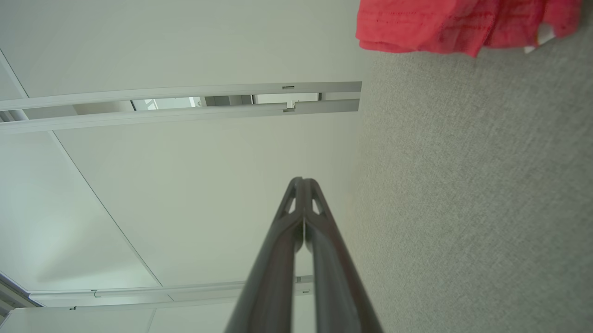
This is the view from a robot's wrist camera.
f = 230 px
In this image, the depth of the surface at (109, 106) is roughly 68.9 centimetres.
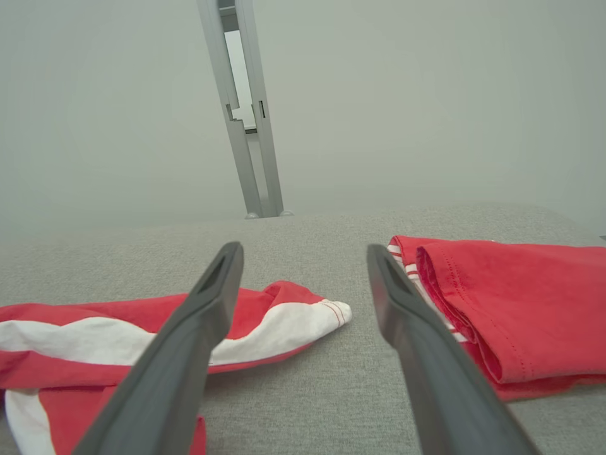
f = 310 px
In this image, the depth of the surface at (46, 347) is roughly 19.8 centimetres.
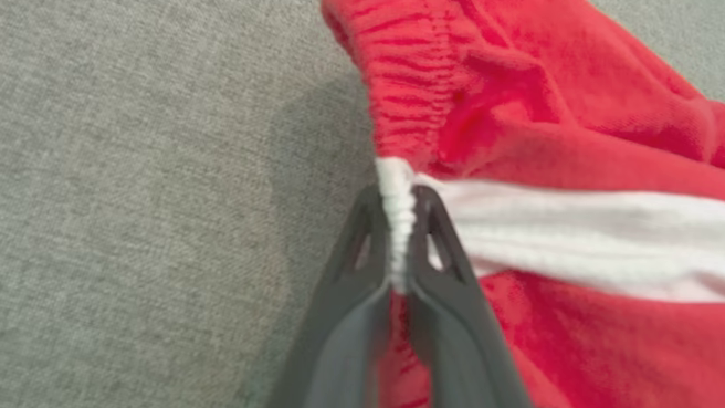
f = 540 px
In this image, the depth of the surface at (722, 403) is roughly 10.7 centimetres.
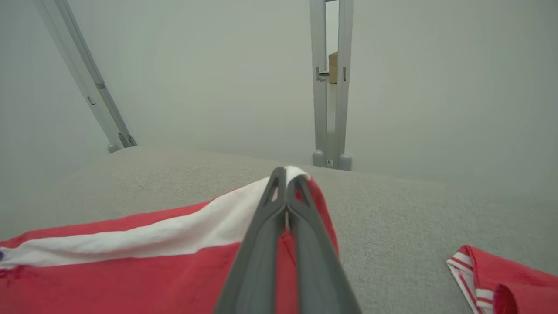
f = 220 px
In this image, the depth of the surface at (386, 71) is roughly 52.7 centimetres.
